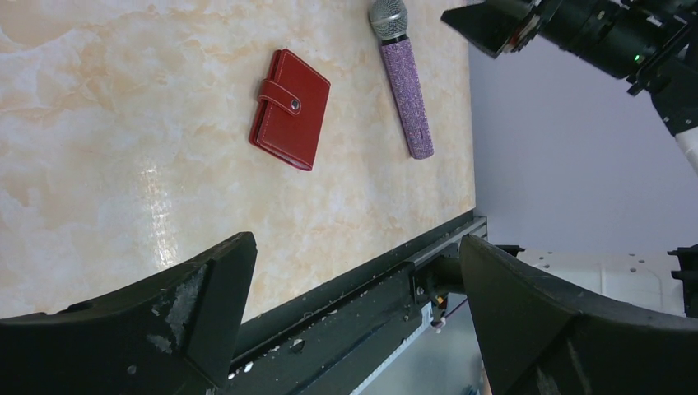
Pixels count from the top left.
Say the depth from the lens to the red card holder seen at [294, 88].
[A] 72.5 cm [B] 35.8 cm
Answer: B
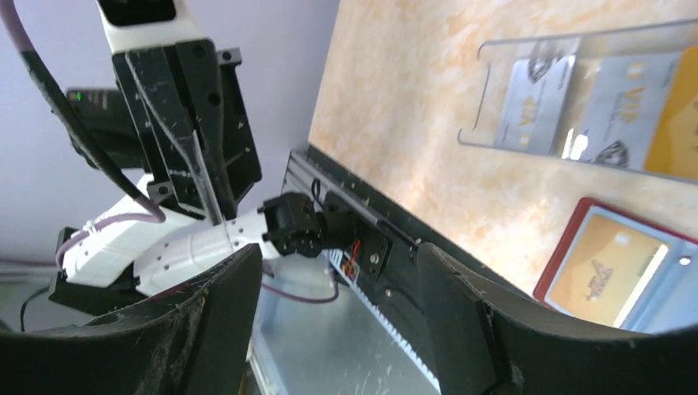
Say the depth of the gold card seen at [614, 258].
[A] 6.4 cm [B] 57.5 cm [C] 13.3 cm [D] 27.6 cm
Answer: D
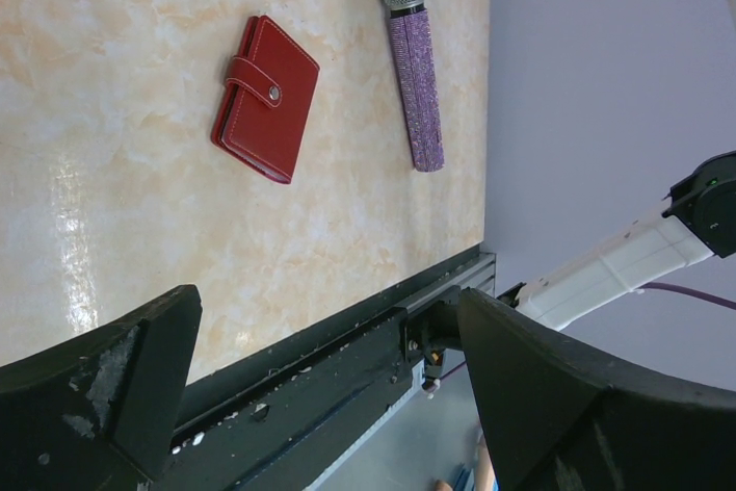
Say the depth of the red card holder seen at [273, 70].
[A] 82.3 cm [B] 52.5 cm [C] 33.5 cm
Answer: C
